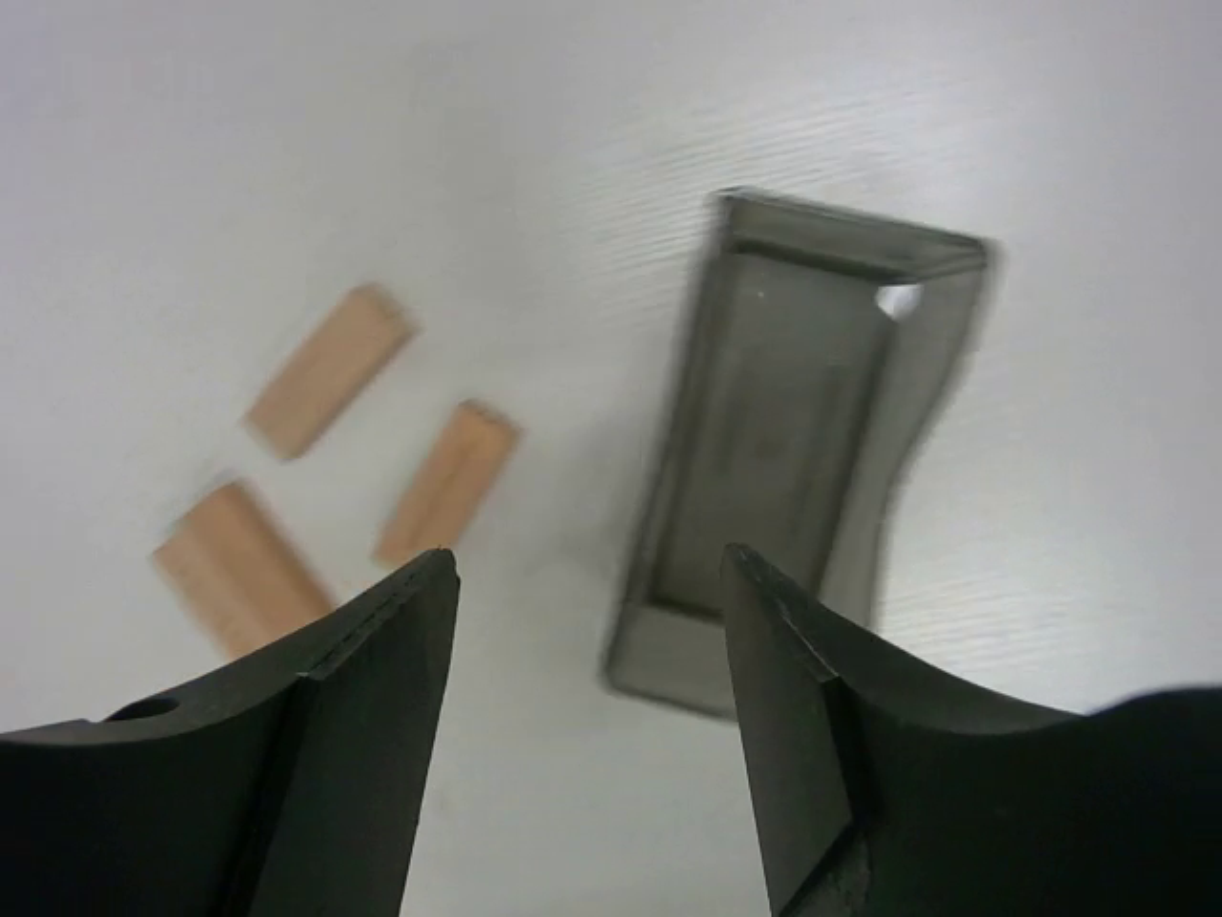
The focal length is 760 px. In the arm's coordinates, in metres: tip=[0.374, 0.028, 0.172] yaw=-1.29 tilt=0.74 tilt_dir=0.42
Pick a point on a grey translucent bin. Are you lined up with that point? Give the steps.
Grey translucent bin: at (829, 329)
Going straight down, the gripper lands at: (653, 460)
Offset right in the image ≈ 0.066 m
Offset up in the image ≈ 0.049 m
Image right, in the arm's axes = (cos(yaw), sin(yaw)) = (cos(-1.29), sin(-1.29)) = (0.277, -0.961)
Image up, in the arm's axes = (-sin(yaw), cos(yaw)) = (0.961, 0.277)
Move = offset right × image right + offset up × image up = 0.066 × (0.277, -0.961) + 0.049 × (0.961, 0.277) = (0.065, -0.050) m
New position = tip + move = (0.374, 0.028) + (0.065, -0.050) = (0.439, -0.022) m
Length of the move = √(0.065² + (-0.050)²) = 0.082 m
Lined up (within 0.02 m)? 0.082 ≥ 0.02, so no
